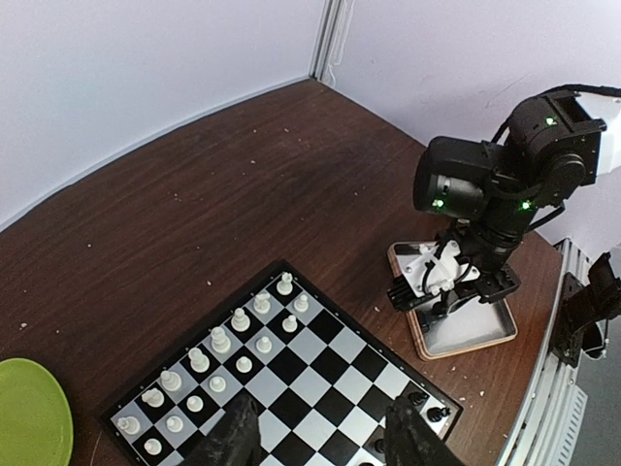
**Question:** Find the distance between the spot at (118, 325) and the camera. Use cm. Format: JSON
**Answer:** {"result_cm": 31.3}

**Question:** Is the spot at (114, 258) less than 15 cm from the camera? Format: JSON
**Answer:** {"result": false}

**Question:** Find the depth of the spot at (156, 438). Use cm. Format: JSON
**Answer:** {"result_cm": 24.4}

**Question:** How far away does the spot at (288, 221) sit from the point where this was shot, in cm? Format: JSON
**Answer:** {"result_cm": 45.0}

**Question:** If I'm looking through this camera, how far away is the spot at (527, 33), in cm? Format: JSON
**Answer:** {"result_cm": 42.8}

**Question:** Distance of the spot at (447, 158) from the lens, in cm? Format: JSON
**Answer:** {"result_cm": 24.5}

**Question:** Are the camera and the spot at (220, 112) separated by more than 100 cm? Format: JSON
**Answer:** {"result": false}

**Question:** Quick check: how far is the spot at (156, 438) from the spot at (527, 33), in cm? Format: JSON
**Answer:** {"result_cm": 79.7}

